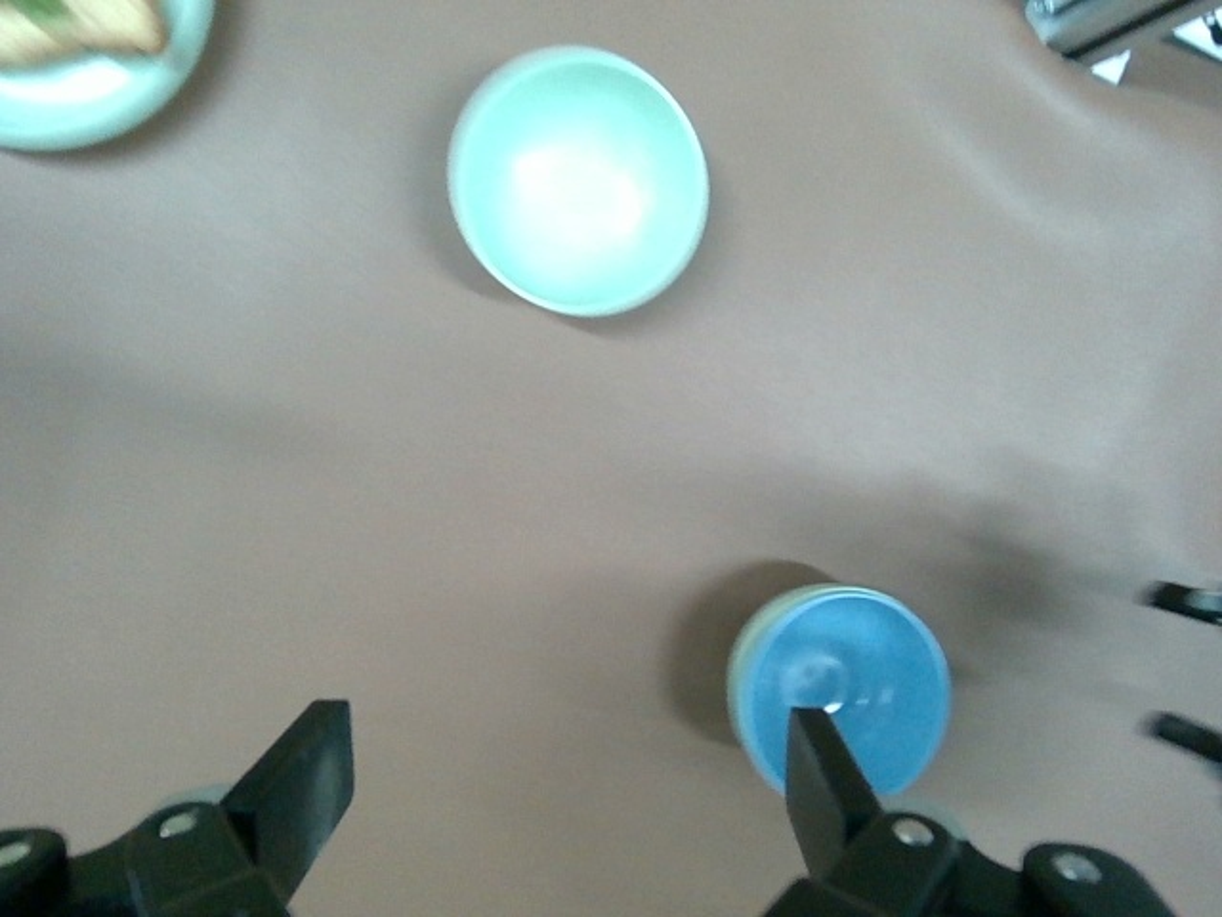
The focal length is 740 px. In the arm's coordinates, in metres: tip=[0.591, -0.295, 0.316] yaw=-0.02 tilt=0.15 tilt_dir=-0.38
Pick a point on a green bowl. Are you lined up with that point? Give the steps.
Green bowl: at (736, 675)
Where the gripper would land: (530, 496)
Offset right in the image ≈ 0.123 m
Offset up in the image ≈ -0.114 m
Image right, in the arm's axes = (cos(yaw), sin(yaw)) = (cos(-0.02), sin(-0.02)) = (1.000, -0.020)
Image up, in the arm's axes = (-sin(yaw), cos(yaw)) = (0.020, 1.000)
Move = offset right · image right + offset up · image up = 0.123 · (1.000, -0.020) + (-0.114) · (0.020, 1.000) = (0.121, -0.116) m
Goal = tip + move = (0.591, -0.295) + (0.121, -0.116) = (0.712, -0.411) m
Length of the move = √(0.121² + (-0.116)²) = 0.168 m
Lined up (within 0.02 m)? 0.168 ≥ 0.02, so no
